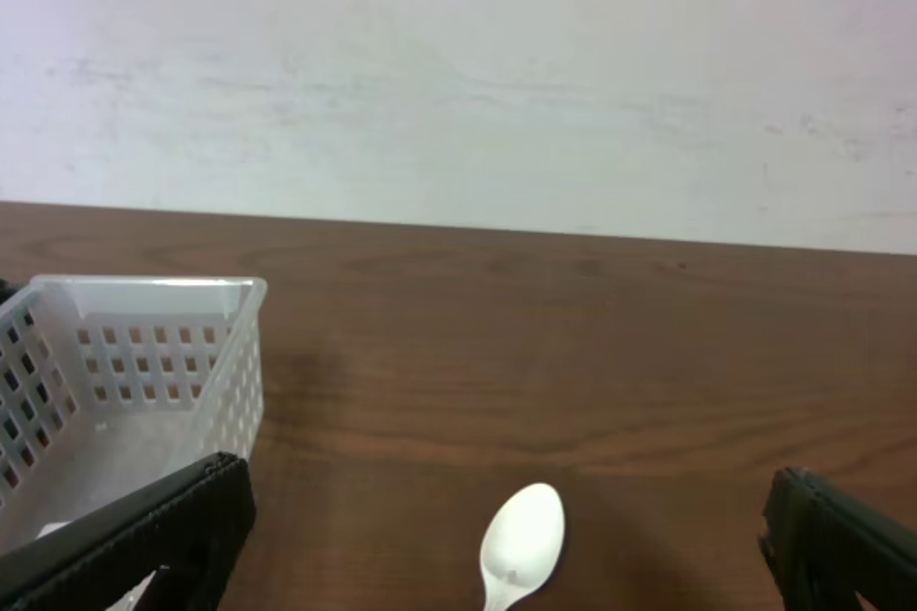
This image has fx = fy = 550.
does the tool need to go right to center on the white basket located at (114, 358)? no
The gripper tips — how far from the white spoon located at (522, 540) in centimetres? 21.0 centimetres
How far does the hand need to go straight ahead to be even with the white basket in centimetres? 22.2 centimetres
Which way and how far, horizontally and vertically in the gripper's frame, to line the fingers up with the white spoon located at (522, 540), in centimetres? 0.8 centimetres to the right / 15.9 centimetres down
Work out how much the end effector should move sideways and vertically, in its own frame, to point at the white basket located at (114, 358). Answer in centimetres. 24.5 centimetres to the left / 10.2 centimetres down
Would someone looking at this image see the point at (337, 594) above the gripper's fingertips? no
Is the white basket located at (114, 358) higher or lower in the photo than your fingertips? higher
